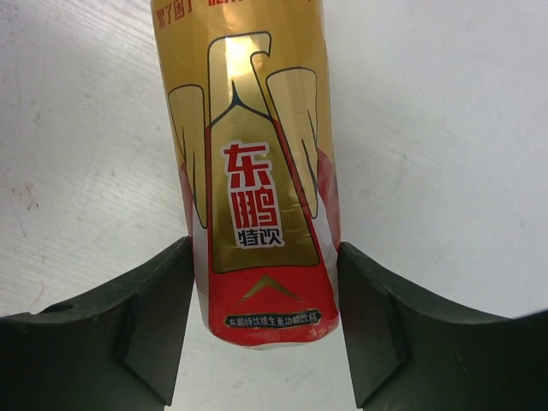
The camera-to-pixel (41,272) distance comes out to 0.189 m.
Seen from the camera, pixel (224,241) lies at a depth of 0.112 m.
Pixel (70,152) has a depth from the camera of 0.169 m.
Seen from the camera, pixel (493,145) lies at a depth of 0.187 m.
